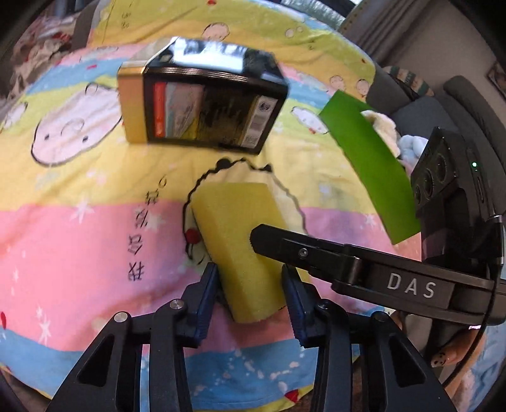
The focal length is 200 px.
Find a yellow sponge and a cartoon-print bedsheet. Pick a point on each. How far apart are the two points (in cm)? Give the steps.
Yellow sponge: at (227, 210), depth ≈ 11.8 cm
Cartoon-print bedsheet: at (99, 238), depth ≈ 11.9 cm
Offset in the image plane ≈ 10.7 cm
Depth offset = 11.9 - 11.8 = 0.1 cm
Total distance = √(offset in the image plane² + depth offset²) = √(10.7² + 0.1²) = 10.7 cm
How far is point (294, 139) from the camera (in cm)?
25.5
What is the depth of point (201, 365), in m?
0.099
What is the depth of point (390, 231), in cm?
23.5
